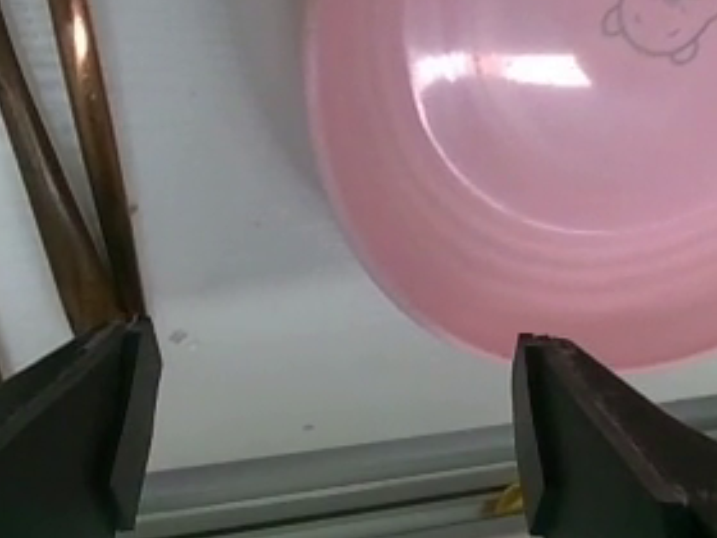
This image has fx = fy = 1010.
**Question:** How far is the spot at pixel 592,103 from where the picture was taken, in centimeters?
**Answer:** 24 centimeters

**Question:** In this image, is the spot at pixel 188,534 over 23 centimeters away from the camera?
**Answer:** yes

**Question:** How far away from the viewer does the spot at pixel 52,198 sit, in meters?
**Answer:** 0.21 meters

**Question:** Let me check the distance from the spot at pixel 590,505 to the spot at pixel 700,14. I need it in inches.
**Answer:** 7 inches

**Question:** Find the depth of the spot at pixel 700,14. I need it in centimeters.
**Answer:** 24 centimeters

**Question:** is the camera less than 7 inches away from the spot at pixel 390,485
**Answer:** no

